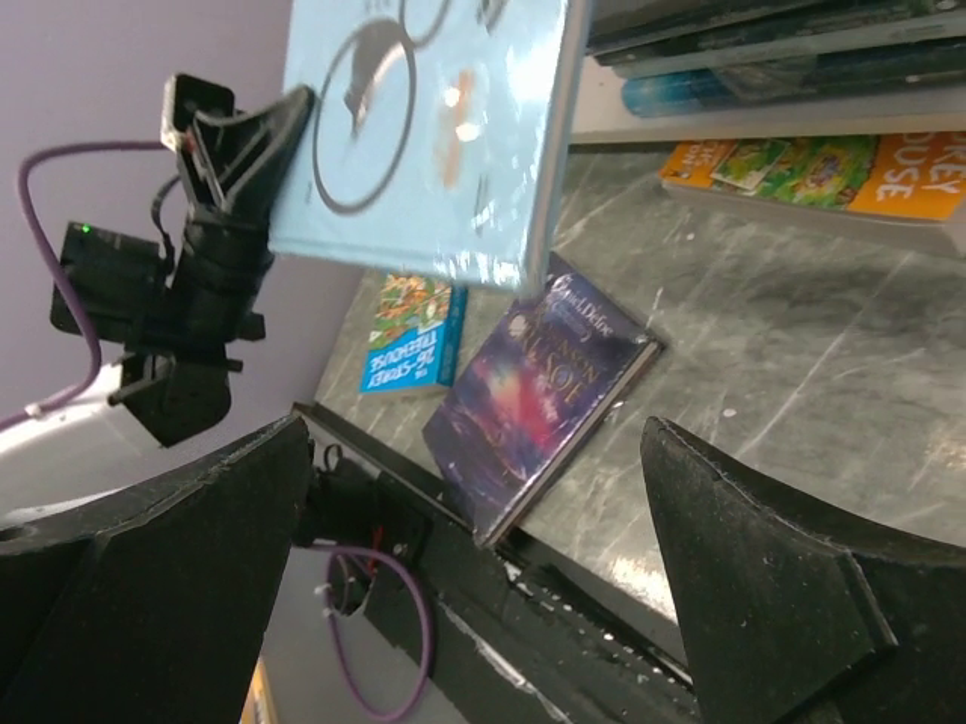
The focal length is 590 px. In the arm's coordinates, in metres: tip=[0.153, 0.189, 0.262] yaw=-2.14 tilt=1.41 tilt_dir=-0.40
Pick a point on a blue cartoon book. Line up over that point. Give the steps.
Blue cartoon book: pixel (559, 361)
Where the gripper would land: (845, 548)
Offset right in the picture ≈ -0.168 m
Offset up in the picture ≈ 0.162 m
Picture right, in the arm's axes = (cos(yaw), sin(yaw)) = (cos(-2.14), sin(-2.14)) = (-0.539, -0.842)
Picture up, in the arm's axes = (-sin(yaw), cos(yaw)) = (0.842, -0.539)
Move = offset right × picture right + offset up × picture up = -0.168 × (-0.539, -0.842) + 0.162 × (0.842, -0.539) = (0.227, 0.054) m
Target = tip + move = (0.153, 0.189) + (0.227, 0.054) = (0.380, 0.243) m
Length of the move = √(0.227² + 0.054²) = 0.233 m
Lined up already (within 0.02 m)? 0.233 ≥ 0.02, so no
